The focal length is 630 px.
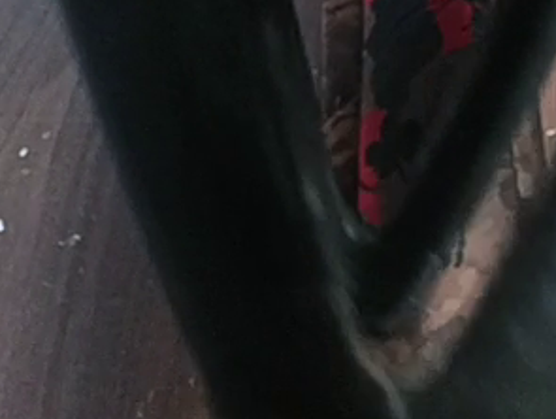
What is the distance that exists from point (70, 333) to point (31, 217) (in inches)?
1.36

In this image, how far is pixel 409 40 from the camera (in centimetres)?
13.5

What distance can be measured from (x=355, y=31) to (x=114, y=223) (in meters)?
0.073

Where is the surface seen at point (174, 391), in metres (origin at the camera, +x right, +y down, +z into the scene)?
(-0.022, 0.037, 0.127)

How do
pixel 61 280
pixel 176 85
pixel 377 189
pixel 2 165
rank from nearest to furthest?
pixel 176 85 < pixel 377 189 < pixel 61 280 < pixel 2 165

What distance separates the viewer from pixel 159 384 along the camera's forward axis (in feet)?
0.422

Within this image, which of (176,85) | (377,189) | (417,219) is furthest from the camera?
(377,189)

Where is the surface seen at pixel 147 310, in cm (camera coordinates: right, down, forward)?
(-2.9, 2.2, 13.7)

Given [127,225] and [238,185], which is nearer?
[238,185]

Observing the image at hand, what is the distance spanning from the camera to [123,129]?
34 mm

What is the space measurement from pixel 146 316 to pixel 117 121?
0.108 m

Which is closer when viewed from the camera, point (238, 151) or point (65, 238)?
point (238, 151)

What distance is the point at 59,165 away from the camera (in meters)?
0.162

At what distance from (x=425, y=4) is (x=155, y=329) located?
0.094m

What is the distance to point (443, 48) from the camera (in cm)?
13.0

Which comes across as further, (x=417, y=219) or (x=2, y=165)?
(x=2, y=165)

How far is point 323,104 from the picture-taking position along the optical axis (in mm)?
146

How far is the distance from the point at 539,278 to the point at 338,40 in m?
0.122

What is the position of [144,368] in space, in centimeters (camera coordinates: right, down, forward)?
(-2.9, 3.4, 13.1)

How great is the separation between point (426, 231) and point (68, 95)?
0.123 metres

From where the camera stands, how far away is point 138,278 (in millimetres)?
141

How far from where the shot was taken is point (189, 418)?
124mm

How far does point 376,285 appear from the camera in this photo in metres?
0.089
